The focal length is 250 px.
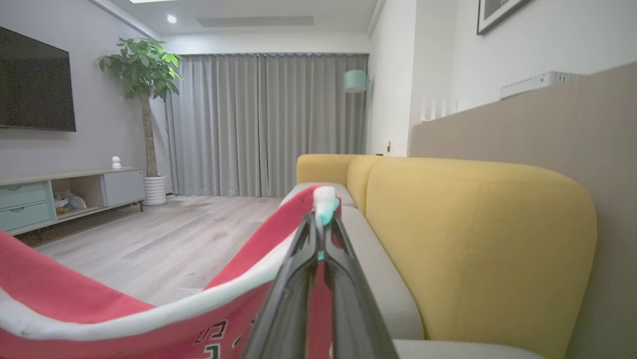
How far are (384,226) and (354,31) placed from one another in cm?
322.3

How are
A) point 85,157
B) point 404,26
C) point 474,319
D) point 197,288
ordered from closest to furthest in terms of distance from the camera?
point 474,319
point 197,288
point 404,26
point 85,157

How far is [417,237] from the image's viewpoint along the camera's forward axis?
687 millimetres

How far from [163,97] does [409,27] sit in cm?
277.4

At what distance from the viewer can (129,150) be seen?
2829mm

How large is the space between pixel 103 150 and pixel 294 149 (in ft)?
7.201

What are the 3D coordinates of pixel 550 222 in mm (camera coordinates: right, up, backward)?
(450, -44, -465)

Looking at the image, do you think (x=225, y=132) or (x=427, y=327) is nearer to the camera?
(x=427, y=327)

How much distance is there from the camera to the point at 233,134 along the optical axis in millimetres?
3557

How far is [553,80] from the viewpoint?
632 mm

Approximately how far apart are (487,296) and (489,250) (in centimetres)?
10.1

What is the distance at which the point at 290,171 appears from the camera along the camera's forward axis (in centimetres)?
364.9

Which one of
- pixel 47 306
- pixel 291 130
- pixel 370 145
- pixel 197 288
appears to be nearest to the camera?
pixel 47 306

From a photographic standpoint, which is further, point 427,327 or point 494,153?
point 494,153

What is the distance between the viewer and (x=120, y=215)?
2528 millimetres

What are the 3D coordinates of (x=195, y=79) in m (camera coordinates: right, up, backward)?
(-1.741, 1.700, -3.421)

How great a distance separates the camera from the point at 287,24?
3.114 metres

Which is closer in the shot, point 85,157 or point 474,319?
point 474,319

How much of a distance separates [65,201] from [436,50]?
3108 millimetres

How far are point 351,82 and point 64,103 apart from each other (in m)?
2.780

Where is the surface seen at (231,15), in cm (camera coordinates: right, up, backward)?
(-104.8, 220.3, -287.5)

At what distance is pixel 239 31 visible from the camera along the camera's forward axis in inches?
128.26

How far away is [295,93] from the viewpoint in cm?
345.1
